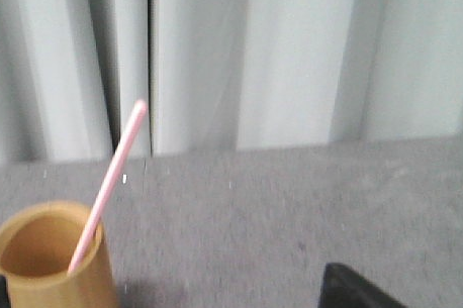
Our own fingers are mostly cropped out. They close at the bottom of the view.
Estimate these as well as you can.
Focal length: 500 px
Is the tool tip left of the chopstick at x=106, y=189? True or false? false
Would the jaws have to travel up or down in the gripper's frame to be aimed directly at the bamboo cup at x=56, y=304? down
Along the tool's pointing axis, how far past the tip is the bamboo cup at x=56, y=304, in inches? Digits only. 6.6
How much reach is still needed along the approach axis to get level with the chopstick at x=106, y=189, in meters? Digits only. 0.215
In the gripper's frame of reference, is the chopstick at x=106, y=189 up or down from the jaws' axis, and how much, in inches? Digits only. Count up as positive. -2.4
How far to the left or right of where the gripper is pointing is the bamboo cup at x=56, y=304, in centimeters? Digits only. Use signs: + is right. -7.1
